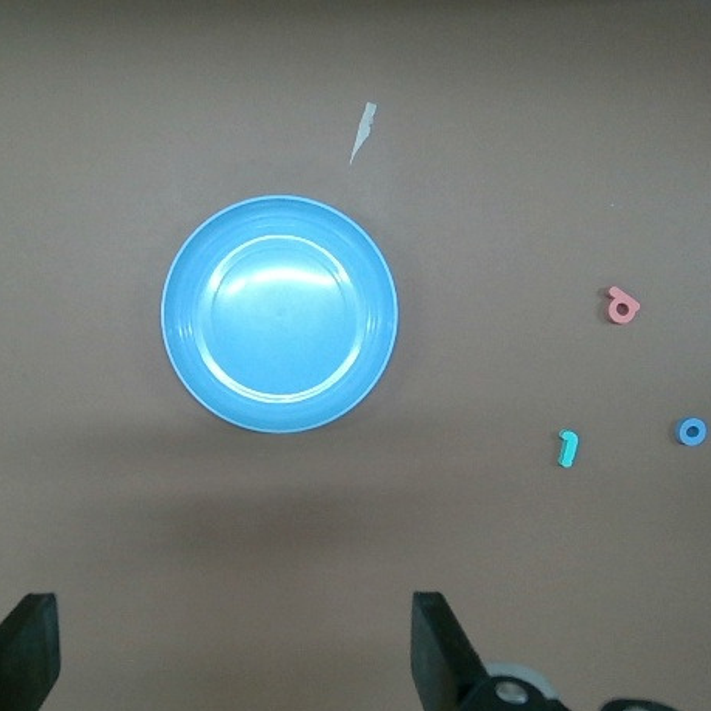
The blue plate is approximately 7.8 inches in width.
